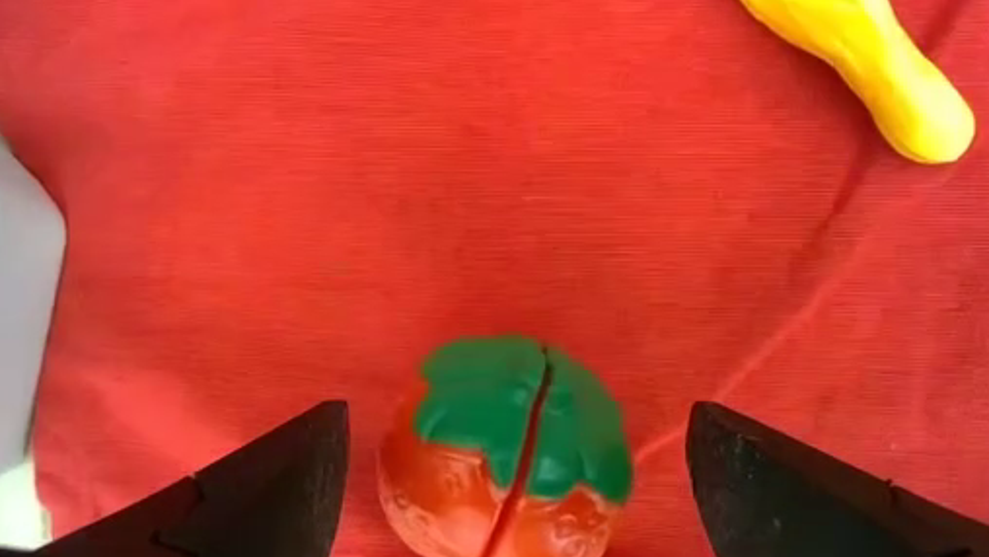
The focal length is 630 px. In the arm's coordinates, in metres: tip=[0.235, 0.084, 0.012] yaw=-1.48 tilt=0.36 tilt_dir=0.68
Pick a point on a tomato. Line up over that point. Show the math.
Tomato: pixel (505, 466)
Going straight down, the gripper lands at: (523, 432)
Gap right in the picture ≈ 0.000 m
Gap up in the picture ≈ 0.001 m
Picture right, in the arm's axes = (cos(yaw), sin(yaw)) = (cos(-1.48), sin(-1.48)) = (0.091, -0.996)
Picture up, in the arm's axes = (-sin(yaw), cos(yaw)) = (0.996, 0.091)
Move = gap right × picture right + gap up × picture up = 0.000 × (0.091, -0.996) + 0.001 × (0.996, 0.091) = (0.001, 0.000) m
Goal = tip + move = (0.235, 0.084) + (0.001, 0.000) = (0.236, 0.084) m
Distance to move = √(0.001² + 0.000²) = 0.001 m
Lined up to begin with (within 0.02 m)? 0.001 < 0.02, so yes
